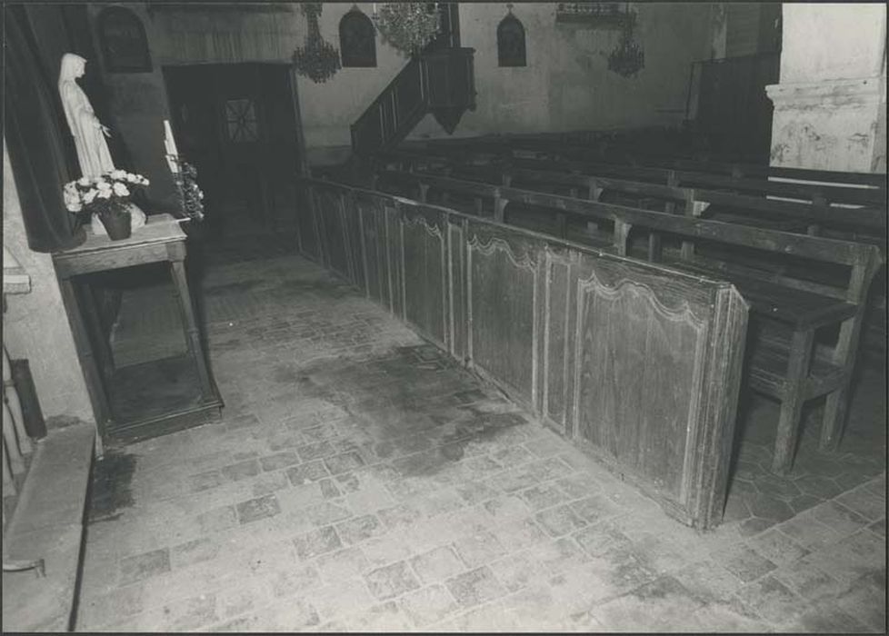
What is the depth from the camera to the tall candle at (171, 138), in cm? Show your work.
Edge pixels: (164, 119), (175, 156)
Real span across the view ≈ 36.2 cm
Span in the image = √((175 − 164)² + (156 − 119)²) = 39 px
Focal length ≈ 600 px
Distance from the camera = focal length × real span ÷ span in the image = 600 × 36.2 ÷ 39 = 556.9 cm
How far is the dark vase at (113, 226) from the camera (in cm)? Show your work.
Edge pixels: (98, 217), (131, 217)
Real span across the view ≈ 26.0 cm
Span in the image = 131 − 98 = 33 px
Distance from the camera = focal length × real span ÷ span in the image = 600 × 26.0 ÷ 33 = 472.7 cm
